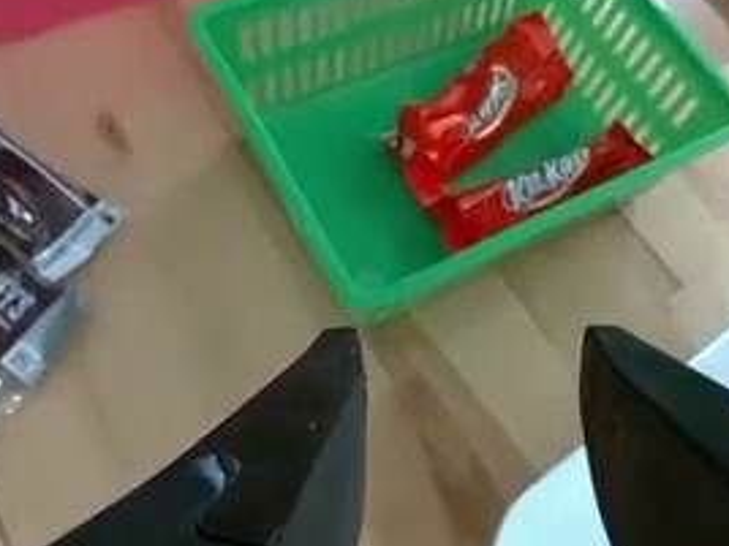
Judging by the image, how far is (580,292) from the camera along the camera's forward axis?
310mm

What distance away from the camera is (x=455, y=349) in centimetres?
29.6

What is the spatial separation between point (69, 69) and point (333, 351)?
0.864 feet

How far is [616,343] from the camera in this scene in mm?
99

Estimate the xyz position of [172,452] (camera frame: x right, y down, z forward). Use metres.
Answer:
(-0.057, 0.054, 0.272)

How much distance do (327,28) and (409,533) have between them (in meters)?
0.167

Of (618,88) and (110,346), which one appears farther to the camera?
(618,88)

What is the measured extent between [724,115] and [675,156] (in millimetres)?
32

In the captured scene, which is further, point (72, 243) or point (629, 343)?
point (72, 243)

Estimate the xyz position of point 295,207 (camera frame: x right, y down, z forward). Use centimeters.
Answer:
(-1.9, -1.9, 25.1)

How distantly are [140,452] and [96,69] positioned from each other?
0.143 meters

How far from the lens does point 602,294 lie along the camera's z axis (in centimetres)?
31.1

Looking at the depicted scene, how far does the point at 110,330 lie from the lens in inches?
11.26

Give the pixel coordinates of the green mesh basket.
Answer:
(273, 50)

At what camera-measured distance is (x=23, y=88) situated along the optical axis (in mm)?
320

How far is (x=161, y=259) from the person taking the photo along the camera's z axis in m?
0.299

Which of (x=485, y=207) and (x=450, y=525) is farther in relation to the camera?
(x=485, y=207)

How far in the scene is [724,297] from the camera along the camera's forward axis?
0.315m
